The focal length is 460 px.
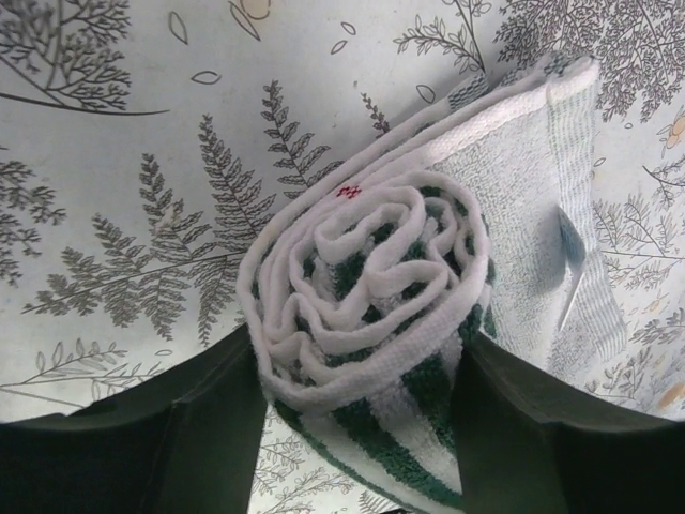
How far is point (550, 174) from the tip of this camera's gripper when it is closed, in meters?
0.084

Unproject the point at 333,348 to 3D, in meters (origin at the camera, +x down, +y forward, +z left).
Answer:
(0.021, 0.106, 0.002)

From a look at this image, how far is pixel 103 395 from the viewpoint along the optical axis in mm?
151

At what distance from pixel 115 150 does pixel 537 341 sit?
181 millimetres

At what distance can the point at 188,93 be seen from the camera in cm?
11.6

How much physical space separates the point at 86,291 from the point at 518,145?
136 millimetres

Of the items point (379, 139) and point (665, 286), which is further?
point (665, 286)

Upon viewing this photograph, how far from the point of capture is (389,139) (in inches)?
5.74

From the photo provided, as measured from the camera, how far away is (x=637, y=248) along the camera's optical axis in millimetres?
259

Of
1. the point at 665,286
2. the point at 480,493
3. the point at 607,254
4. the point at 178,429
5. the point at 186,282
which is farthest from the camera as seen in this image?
the point at 665,286

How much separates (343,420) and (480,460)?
3.3 centimetres

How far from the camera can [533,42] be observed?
0.501ft

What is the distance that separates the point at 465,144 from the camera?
134 mm

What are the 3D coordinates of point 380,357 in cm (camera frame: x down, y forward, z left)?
(2.3, 10.4, -0.9)

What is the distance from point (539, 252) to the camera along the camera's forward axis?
0.173 metres

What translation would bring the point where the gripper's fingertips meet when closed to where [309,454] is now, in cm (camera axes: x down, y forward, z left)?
(7.3, 7.1, 2.1)

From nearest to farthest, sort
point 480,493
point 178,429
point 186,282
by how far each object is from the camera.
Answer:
1. point 178,429
2. point 480,493
3. point 186,282

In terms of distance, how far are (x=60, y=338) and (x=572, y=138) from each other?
174mm

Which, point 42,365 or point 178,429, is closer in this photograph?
point 178,429

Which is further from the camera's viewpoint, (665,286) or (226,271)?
(665,286)

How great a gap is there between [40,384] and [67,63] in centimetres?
9.3

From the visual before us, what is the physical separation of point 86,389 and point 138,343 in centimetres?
2.2

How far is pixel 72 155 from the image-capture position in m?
0.113

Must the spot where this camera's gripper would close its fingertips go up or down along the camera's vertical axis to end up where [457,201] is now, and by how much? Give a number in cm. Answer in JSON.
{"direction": "up", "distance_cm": 3.5}

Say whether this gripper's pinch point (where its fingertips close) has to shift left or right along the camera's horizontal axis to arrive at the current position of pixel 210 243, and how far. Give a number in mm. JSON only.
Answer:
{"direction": "left", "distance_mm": 45}

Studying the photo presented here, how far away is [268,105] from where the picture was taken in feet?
0.415

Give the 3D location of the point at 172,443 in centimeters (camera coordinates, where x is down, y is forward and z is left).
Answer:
(2.9, 7.2, 2.6)
